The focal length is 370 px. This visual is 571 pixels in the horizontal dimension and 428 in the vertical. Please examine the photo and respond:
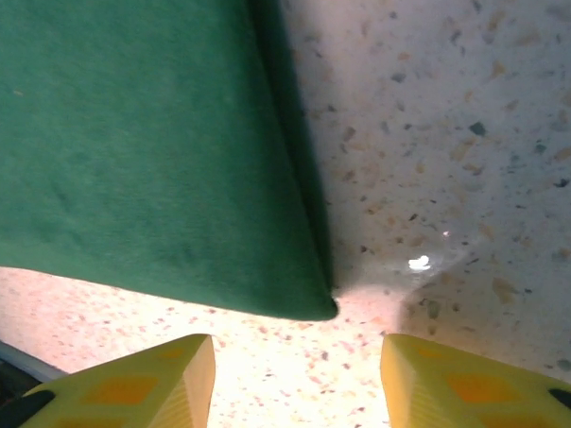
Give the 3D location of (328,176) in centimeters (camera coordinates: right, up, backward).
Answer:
(1.0, 0.9, -8.8)

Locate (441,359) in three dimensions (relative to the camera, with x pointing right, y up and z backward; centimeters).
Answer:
(3.1, -2.9, -7.3)

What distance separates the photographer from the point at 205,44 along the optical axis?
83 mm

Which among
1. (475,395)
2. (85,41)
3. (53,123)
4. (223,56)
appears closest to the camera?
(475,395)

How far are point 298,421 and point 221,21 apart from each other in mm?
133

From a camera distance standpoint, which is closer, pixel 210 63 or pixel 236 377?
pixel 210 63

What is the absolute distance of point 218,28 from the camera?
8.0 centimetres

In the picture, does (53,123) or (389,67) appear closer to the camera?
(389,67)

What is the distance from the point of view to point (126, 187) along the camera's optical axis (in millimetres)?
121

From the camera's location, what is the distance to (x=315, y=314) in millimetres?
101

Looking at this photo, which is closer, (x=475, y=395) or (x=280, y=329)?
(x=475, y=395)

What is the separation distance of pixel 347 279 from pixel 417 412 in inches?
1.44

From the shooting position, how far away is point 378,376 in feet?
0.345

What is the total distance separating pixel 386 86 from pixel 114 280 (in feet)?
0.423

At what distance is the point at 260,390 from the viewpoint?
142 mm

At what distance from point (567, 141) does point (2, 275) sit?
1.088 feet

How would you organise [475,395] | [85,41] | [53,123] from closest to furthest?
[475,395] → [85,41] → [53,123]

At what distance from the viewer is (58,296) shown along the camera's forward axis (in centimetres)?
22.2

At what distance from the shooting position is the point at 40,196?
0.514 ft

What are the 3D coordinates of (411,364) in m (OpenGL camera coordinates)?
(0.025, -0.030, -0.072)

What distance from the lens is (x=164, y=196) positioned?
11.1cm

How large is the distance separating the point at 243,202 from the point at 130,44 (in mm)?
50

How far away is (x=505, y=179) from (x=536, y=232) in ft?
0.039
